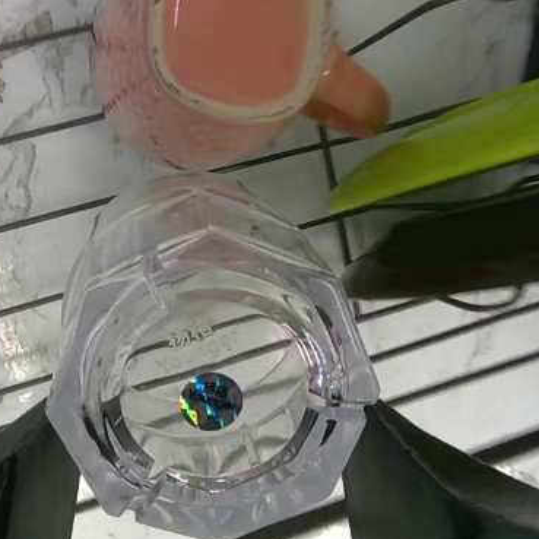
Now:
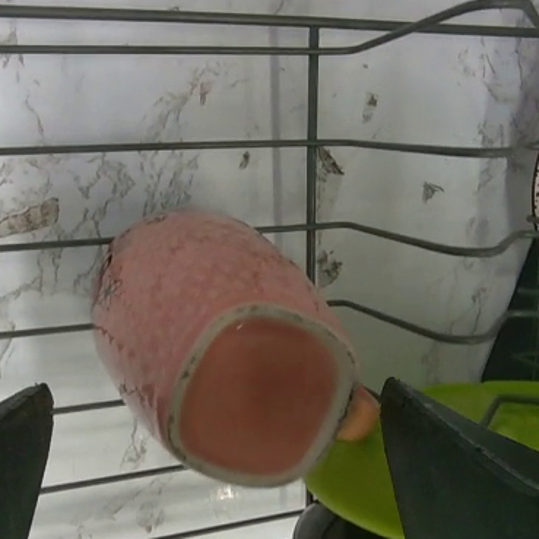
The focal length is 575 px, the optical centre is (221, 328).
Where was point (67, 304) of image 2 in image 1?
[79, 112]
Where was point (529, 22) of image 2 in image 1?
out of view
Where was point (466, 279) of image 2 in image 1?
[476, 33]
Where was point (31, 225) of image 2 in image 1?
[30, 42]
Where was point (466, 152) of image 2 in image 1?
out of view
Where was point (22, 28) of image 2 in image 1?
out of view
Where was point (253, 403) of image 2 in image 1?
[231, 26]
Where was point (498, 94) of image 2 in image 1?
out of view
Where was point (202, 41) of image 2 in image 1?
out of view
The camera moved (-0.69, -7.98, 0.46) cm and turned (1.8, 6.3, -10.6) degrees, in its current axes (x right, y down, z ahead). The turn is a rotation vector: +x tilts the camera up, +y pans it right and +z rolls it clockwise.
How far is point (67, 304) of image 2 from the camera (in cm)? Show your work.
Match in image 1: (79, 112)
Lens distortion: small
Without the rotation = (79, 112) rotated by (-1.8, -6.3, 10.6) degrees = (54, 98)
Disparity in y = 98 - 304 = -206 px
Pixels from centre = 98 - 328 = -230 px
Depth = (focal length × move down - pixels from centre × move ahead) / disparity = (575 × (-7.98) - (-230) × 0.46) / (-206) = (-4588.5 - (-105.8)) / (-206) = -4482.7 / (-206) = 21.8 cm
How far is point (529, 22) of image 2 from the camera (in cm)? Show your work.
Match in image 1: out of view, so can't triangulate
Depth by eye ≈ 24.2 cm
